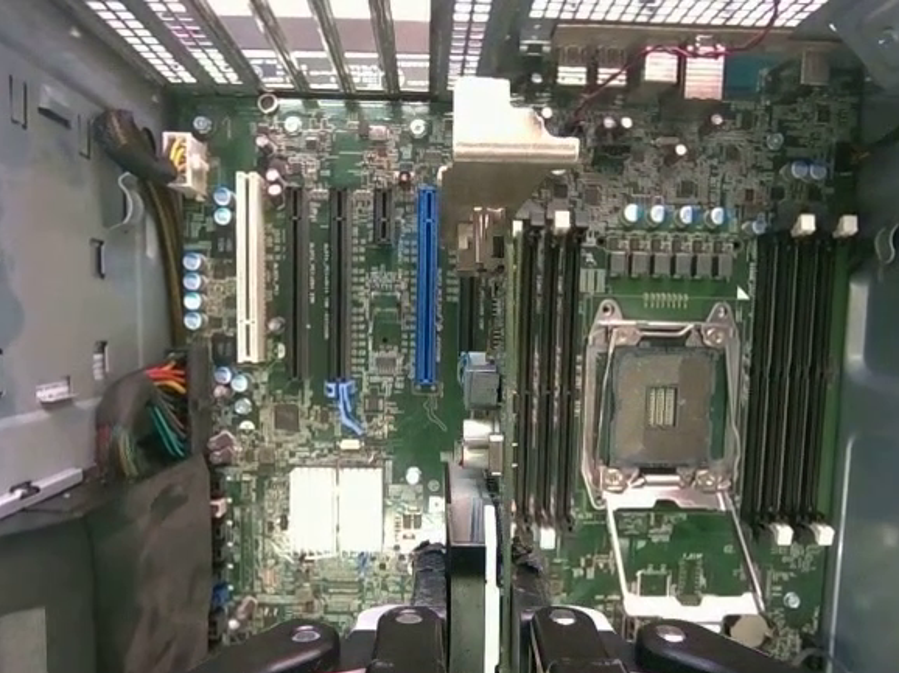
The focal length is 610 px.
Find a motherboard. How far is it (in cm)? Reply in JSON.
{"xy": [622, 345], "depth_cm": 29.4}
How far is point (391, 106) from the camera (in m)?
0.284
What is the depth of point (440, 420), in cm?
29.7
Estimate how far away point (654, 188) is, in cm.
29.0
